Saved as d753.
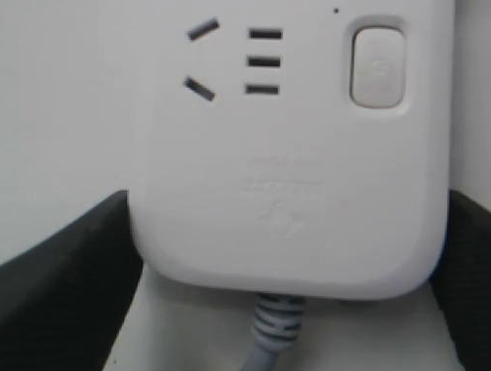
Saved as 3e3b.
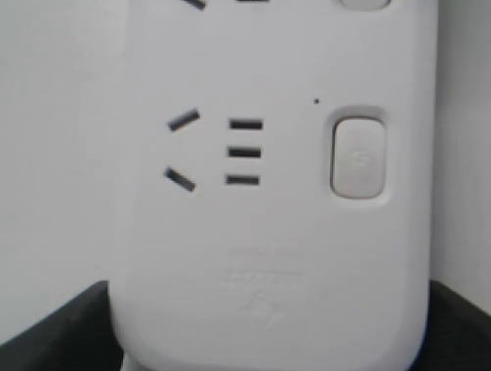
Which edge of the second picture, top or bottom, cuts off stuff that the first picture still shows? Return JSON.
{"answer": "bottom"}

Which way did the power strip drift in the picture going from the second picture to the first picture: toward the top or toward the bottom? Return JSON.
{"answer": "toward the top"}

